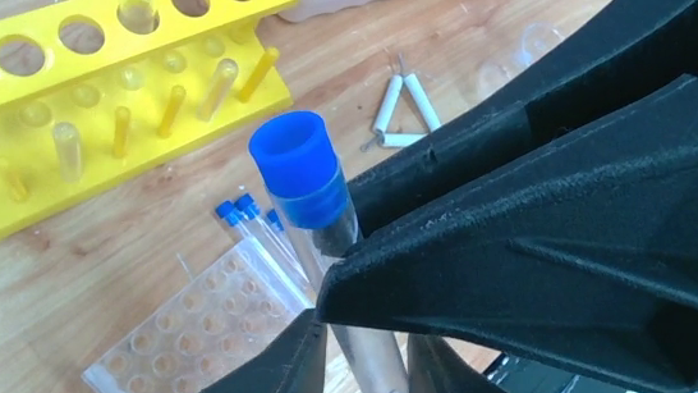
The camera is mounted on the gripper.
How far should the end effector advance along its axis to be level with the glossy yellow rack @ (x=136, y=87)? About 9.4 inches.
side-to-side offset of the glossy yellow rack @ (x=136, y=87) from fingertips 6.2 inches to the left.
How far is the fingertip position from the blue-capped tube @ (x=294, y=155)? About 3.0 inches.
